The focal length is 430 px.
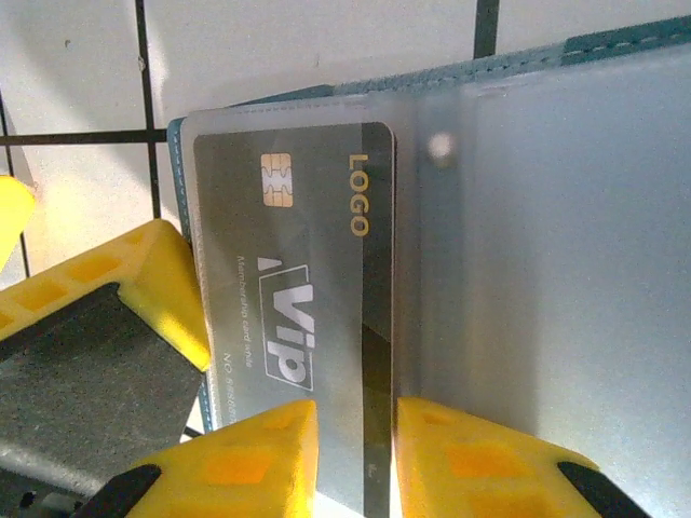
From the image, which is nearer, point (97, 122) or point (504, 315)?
point (504, 315)

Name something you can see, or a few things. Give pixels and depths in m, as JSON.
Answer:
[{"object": "grey credit card", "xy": [292, 302], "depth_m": 0.095}]

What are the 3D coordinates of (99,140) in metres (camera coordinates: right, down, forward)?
(-0.084, -0.042, 0.145)

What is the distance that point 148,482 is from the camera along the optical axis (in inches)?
2.36

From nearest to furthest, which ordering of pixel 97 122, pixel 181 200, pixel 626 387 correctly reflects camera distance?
pixel 626 387, pixel 181 200, pixel 97 122

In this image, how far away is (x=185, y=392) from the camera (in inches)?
4.11

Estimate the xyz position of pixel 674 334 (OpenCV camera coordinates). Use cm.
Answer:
(5.1, 1.1, 6.5)

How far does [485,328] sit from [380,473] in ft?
0.14

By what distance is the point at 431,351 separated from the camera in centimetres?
8.7

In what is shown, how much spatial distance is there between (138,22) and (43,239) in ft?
0.35

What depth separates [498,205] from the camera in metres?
0.07

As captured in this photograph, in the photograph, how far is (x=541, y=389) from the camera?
3.08 inches

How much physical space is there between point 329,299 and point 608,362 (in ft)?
0.17

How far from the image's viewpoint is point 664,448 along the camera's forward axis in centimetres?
7.0

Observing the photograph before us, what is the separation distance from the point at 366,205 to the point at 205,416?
94 mm

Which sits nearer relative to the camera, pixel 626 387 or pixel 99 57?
pixel 626 387

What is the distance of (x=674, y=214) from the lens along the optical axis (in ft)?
0.20

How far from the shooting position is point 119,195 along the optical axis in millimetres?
145
